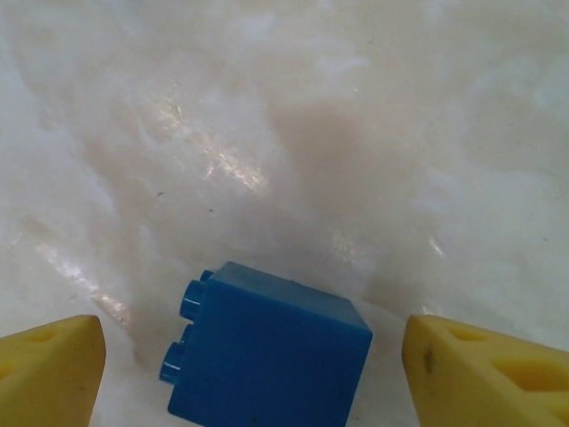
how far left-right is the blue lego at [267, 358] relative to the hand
right by 0.3 centimetres
